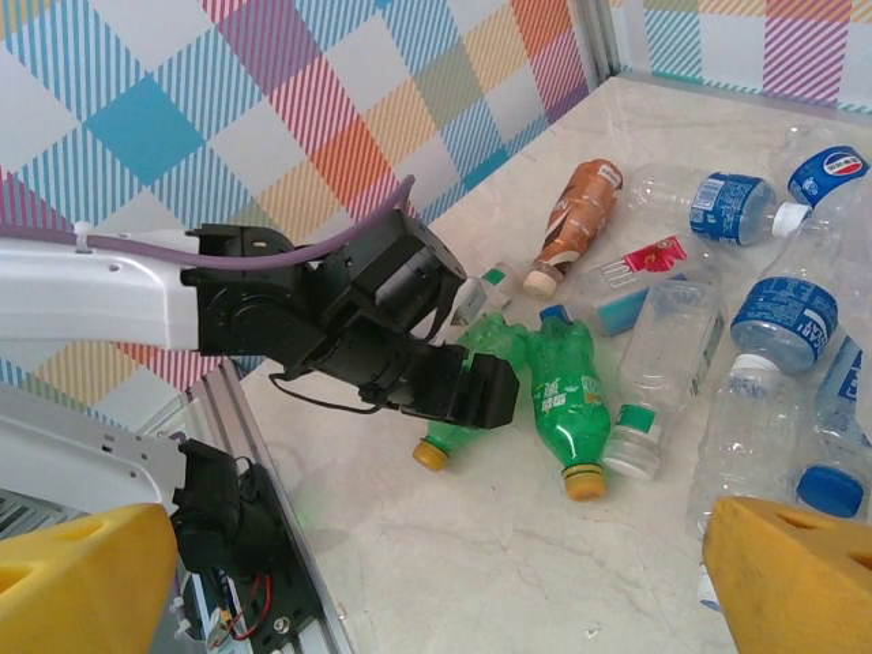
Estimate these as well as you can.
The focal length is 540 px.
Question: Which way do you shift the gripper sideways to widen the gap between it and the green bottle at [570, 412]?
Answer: Left

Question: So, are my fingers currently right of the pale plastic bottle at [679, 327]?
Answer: No

